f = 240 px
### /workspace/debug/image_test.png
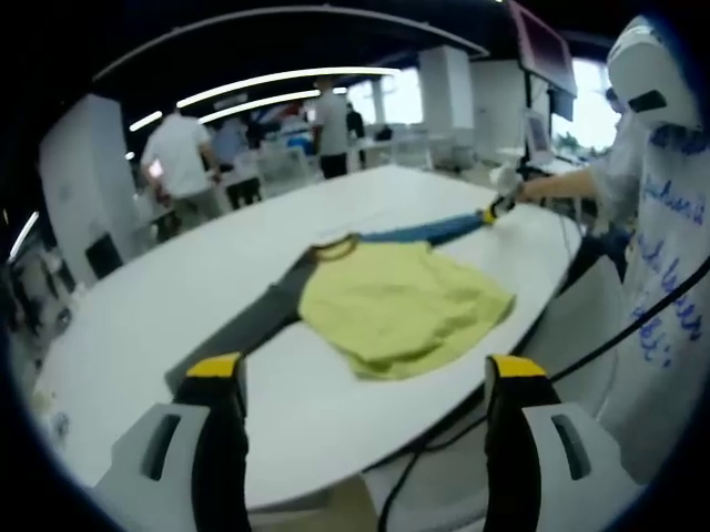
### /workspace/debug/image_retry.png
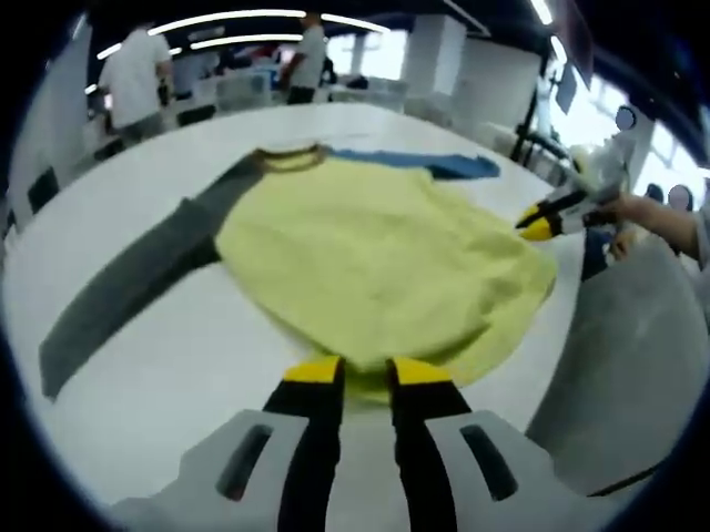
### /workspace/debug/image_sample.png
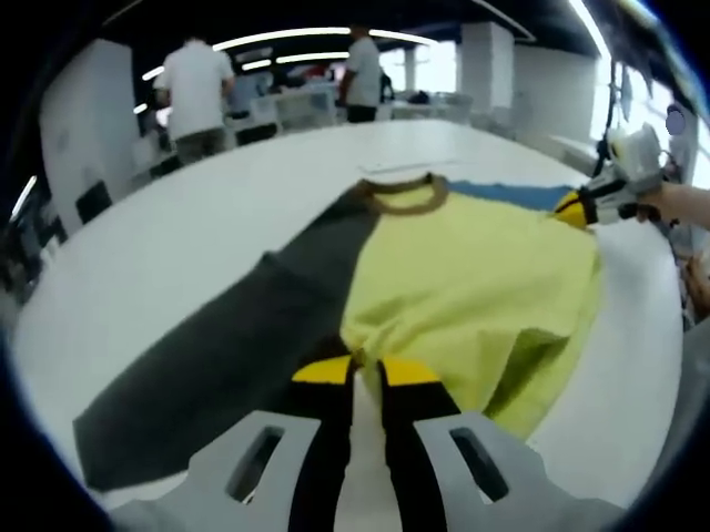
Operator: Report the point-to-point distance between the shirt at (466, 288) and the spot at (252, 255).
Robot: About 20.0cm.
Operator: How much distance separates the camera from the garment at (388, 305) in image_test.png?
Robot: About 40.9cm.
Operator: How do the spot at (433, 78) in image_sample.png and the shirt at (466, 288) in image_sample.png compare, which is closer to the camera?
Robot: The shirt at (466, 288) in image_sample.png.
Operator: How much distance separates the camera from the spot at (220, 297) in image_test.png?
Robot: About 48.9cm.
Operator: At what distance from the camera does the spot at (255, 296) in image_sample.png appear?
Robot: About 17.3cm.
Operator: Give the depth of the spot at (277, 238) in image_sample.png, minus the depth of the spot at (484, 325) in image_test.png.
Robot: -10.6cm.
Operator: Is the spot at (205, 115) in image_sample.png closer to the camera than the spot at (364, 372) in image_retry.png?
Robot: No.
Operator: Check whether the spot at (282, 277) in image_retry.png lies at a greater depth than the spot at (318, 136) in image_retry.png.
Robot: No.
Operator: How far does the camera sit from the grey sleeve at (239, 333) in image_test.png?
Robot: About 38.8cm.
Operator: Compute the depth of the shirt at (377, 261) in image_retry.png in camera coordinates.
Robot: About 20.2cm.
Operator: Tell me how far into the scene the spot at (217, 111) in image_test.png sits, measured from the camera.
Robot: About 413.3cm.
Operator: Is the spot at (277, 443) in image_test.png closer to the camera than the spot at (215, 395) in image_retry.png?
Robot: No.
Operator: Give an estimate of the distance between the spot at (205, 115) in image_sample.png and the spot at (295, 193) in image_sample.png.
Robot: About 157.1cm.
